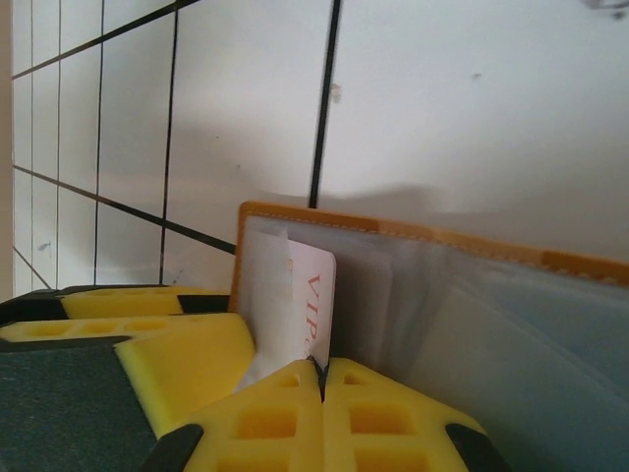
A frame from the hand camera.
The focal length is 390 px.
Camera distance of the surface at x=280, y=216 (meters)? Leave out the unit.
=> 0.128
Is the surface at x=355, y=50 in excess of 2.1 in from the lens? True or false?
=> true
